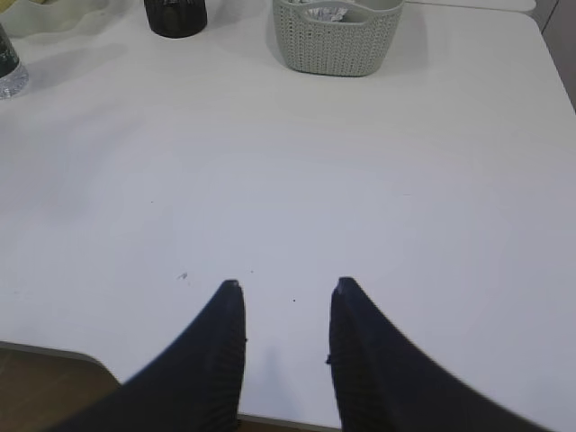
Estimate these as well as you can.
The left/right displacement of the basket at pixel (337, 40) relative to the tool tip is 66 mm right.
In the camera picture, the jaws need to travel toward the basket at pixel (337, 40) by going up.
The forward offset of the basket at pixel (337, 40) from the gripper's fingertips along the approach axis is 423 mm.
